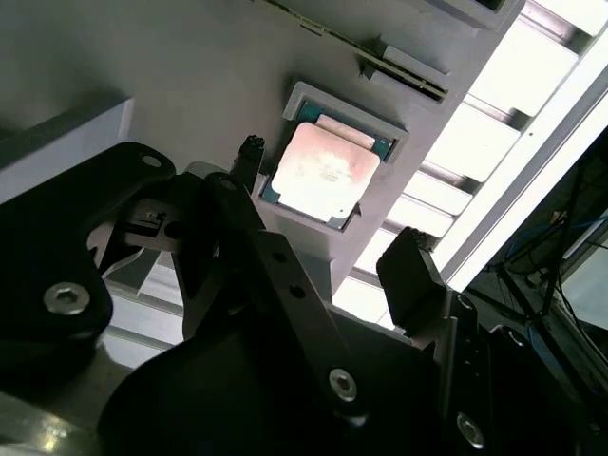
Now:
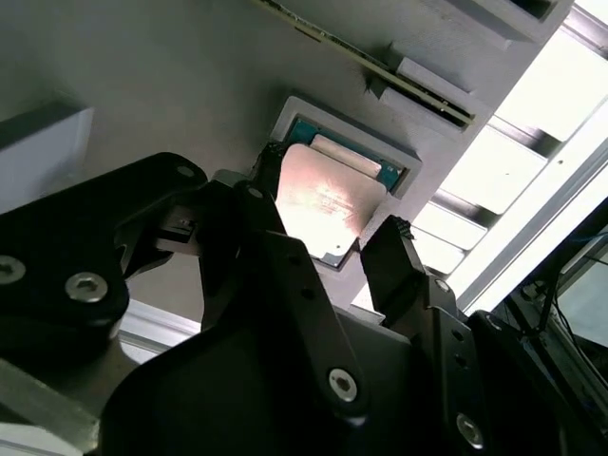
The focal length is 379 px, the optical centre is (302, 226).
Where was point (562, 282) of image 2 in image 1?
[566, 268]
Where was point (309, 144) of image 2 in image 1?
[314, 123]
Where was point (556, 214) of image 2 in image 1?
[530, 180]
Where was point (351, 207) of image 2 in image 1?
[351, 176]
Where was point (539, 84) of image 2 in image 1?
[507, 65]
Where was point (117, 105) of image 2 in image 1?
[152, 95]
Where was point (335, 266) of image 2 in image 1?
[339, 228]
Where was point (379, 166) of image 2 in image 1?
[373, 140]
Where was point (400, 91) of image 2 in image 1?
[386, 73]
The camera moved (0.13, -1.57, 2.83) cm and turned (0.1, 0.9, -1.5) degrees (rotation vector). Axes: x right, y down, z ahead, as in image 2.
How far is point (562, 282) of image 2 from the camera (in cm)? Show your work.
Match in image 1: (566, 268)
Lens distortion: small
Corrected for the turn = (566, 268) rotated by (-0.1, -0.9, 1.5) degrees = (556, 275)
Disparity in y = 275 - 282 = -7 px, too small to triangulate
Depth by eye ≈ 109.8 cm
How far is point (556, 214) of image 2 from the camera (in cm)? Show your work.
Match in image 1: (530, 180)
Lens distortion: small
Corrected for the turn = (530, 180) rotated by (-0.1, -0.9, 1.5) degrees = (523, 187)
Disparity in x = 523 - 556 = -33 px
Pixels from centre = 523 - 302 = 221 px
Depth = (focal length × move right - pixels from centre × move ahead) / disparity = (379 × 0.13 - 221 × 2.83) / (-33) = (49.27 - 625.43) / (-33) = -576.16 / (-33) = 17.5 cm
